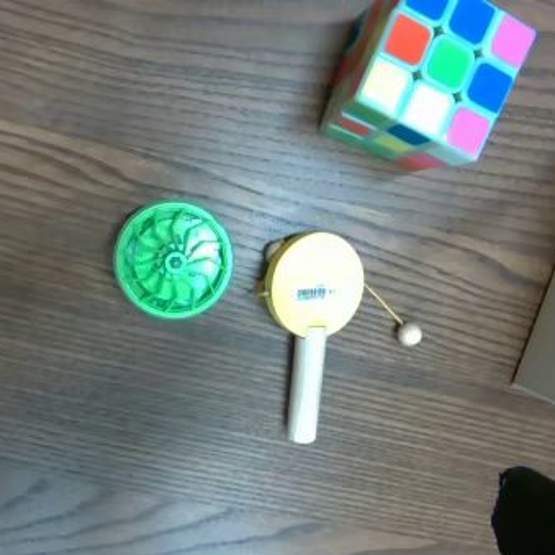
In the horizontal range covered by the yellow hand drum located at [310, 285] and the green disc located at [174, 259], is the green disc located at [174, 259] at the right or left end?
a. right
b. left
b
If the green disc located at [174, 259] tows the colour cube located at [426, 74] behind it, which way is the pair heading in the image, left or right?
a. right
b. left
b
A person stands across from the camera looking straight at it. To that person, is the yellow hand drum located at [310, 285] on the left or right side of the colour cube located at [426, 74]?
a. left
b. right
b
